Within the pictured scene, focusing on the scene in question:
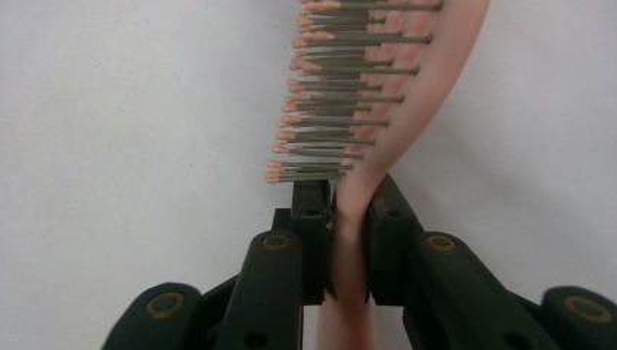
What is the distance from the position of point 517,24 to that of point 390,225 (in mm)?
100

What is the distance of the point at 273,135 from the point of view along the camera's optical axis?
0.12 m

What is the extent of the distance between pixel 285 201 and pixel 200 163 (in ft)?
0.12

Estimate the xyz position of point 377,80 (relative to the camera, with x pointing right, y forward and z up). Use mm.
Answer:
(16, 76, 22)

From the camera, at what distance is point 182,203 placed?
119 millimetres

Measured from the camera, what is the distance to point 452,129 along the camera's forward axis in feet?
0.39

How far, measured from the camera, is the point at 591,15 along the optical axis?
11.9 cm

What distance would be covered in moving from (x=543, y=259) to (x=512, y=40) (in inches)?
3.22

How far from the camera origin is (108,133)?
12.0 centimetres

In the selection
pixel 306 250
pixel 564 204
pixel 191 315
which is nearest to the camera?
pixel 191 315

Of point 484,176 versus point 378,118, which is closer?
point 378,118

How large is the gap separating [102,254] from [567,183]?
0.17 m

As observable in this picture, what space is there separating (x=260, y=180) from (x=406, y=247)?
6.2 cm

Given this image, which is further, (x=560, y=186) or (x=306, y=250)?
(x=560, y=186)

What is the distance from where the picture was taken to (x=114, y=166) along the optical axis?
12.0cm

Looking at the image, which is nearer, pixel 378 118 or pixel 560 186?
pixel 378 118

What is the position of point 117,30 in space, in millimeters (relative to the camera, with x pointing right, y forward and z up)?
(-72, 120, 55)

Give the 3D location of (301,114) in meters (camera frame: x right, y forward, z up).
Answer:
(-0.002, 0.081, 0.015)

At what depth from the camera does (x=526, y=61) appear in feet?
0.39

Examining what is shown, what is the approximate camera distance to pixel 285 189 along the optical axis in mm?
115

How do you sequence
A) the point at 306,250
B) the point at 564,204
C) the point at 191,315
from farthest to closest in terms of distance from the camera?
the point at 564,204
the point at 306,250
the point at 191,315

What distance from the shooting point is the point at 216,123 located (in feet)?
0.39

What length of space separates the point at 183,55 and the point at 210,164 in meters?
0.04
